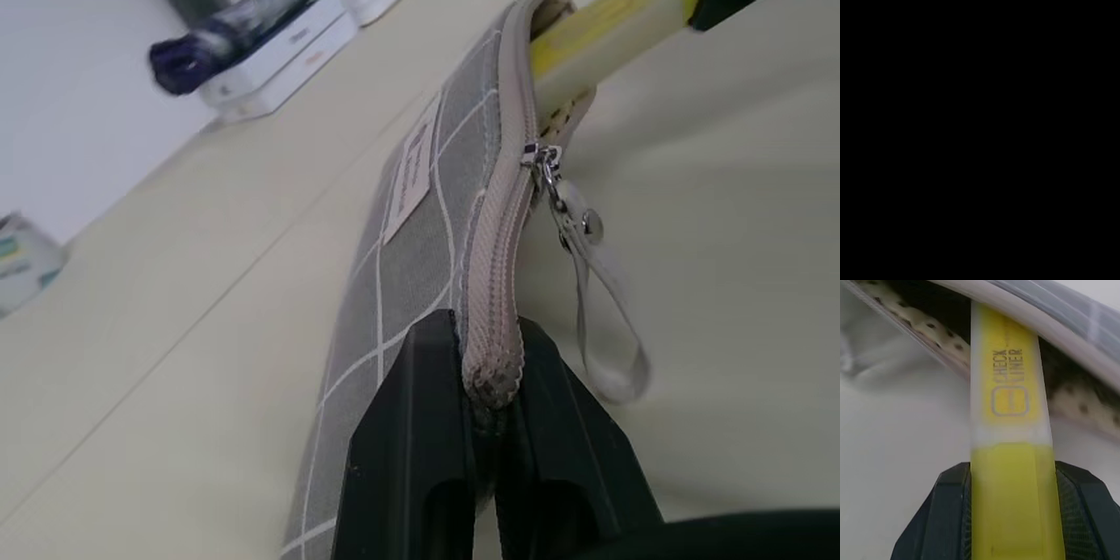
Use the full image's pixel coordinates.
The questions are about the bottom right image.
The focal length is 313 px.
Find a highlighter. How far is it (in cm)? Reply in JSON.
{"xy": [1011, 490], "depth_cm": 8.6}
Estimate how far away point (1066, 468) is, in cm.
8.8
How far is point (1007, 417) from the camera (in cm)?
9.6
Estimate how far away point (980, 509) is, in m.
0.084
